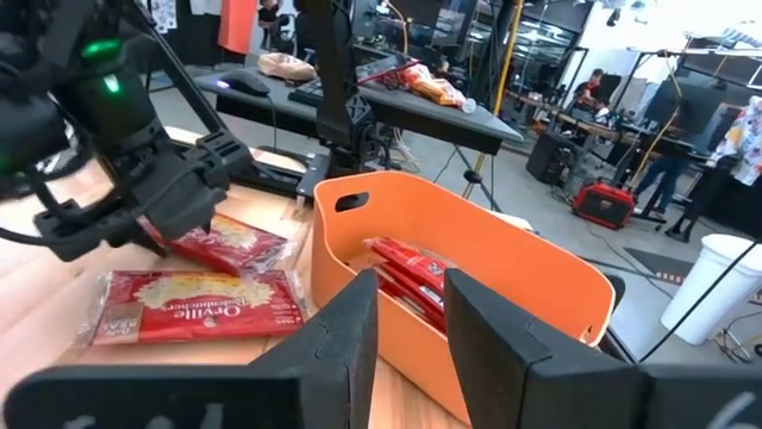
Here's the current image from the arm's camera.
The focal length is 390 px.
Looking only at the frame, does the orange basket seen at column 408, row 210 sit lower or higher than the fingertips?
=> Higher
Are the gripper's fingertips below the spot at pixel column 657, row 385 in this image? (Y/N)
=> N
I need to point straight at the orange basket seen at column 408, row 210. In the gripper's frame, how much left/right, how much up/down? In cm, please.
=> Right: 2.7 cm, down: 11.1 cm
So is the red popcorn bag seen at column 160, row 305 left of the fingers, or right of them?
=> Left
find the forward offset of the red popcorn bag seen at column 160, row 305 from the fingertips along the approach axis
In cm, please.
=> 18.2 cm
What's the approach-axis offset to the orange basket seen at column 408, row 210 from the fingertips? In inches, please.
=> 14.6 in
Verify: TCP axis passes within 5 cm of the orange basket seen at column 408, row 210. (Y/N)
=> N
